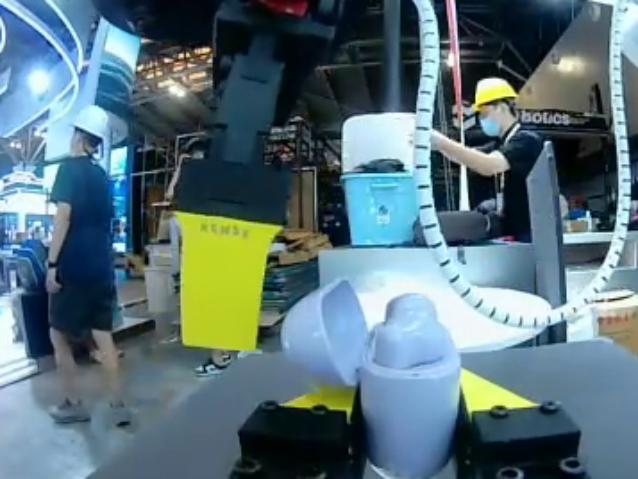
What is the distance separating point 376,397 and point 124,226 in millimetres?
7448

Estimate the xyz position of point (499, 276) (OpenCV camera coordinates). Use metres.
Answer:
(0.671, 0.143, 1.292)

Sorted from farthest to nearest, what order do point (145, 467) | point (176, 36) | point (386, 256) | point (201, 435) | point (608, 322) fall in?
1. point (608, 322)
2. point (386, 256)
3. point (201, 435)
4. point (145, 467)
5. point (176, 36)

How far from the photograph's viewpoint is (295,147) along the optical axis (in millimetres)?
6093

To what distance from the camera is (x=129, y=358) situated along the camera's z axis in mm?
2620

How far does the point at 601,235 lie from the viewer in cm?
203.8

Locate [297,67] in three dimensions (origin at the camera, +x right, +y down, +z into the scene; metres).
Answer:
(-0.009, -0.053, 0.108)

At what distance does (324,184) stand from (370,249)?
4863mm

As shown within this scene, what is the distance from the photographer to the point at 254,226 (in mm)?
95

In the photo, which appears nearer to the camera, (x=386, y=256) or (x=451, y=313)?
(x=451, y=313)

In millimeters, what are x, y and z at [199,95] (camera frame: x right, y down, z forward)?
(-2211, -2448, 6072)

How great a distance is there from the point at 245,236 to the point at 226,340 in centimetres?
3.3

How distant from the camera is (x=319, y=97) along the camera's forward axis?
19.865 ft

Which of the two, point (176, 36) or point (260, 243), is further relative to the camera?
point (176, 36)

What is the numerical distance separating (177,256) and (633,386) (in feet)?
13.371

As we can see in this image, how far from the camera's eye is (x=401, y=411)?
0.244 feet

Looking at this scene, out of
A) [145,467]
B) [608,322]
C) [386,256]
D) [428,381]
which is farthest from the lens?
[608,322]

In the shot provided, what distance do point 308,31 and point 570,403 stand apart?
472mm

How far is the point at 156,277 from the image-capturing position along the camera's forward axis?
397.1 cm

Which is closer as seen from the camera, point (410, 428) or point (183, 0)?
point (410, 428)

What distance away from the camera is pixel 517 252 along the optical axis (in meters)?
1.280

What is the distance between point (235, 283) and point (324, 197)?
6145 mm

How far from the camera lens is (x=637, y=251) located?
6.527 ft
